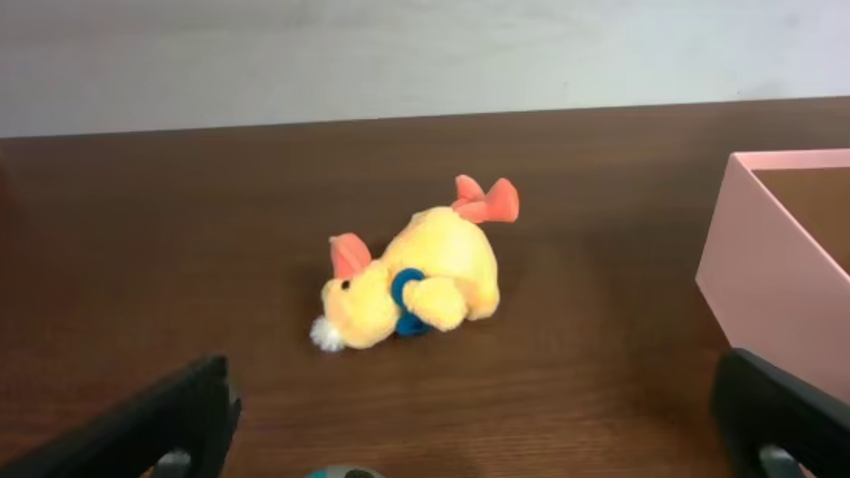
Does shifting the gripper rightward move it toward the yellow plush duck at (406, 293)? No
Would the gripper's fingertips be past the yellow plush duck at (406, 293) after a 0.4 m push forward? Yes
